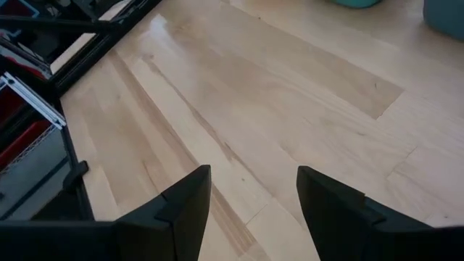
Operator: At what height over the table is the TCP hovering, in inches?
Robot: 6.6 inches
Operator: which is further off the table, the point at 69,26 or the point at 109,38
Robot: the point at 69,26
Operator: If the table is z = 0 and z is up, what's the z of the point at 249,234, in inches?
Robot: 0.0 inches
